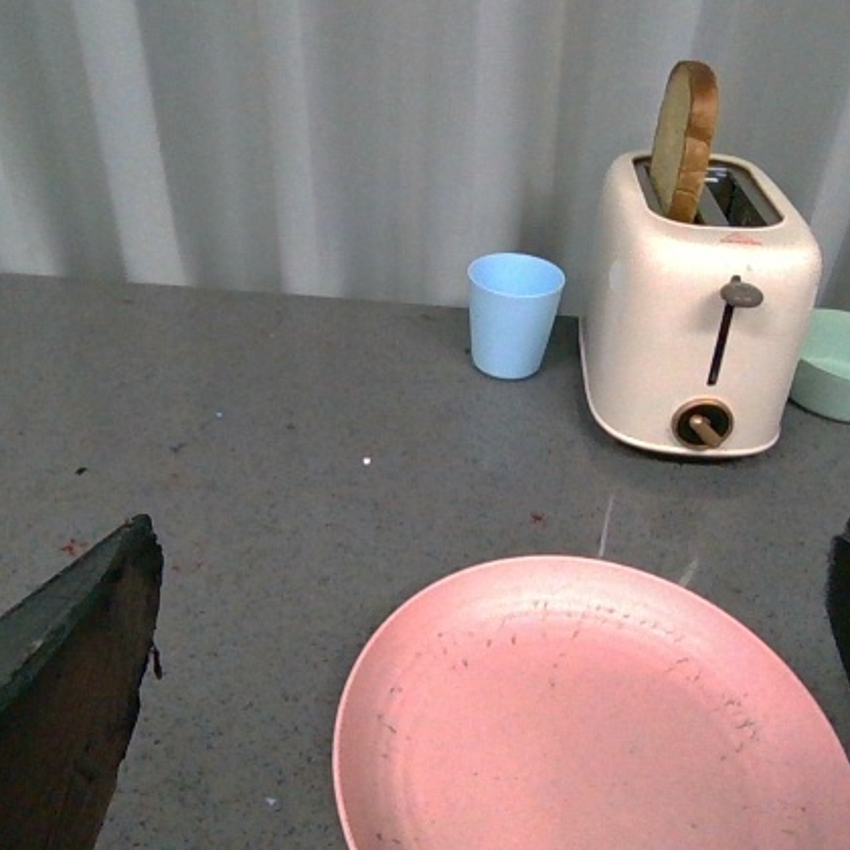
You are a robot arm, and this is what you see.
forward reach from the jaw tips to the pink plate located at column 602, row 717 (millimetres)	184
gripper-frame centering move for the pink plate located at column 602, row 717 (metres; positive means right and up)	(+0.083, -0.277)
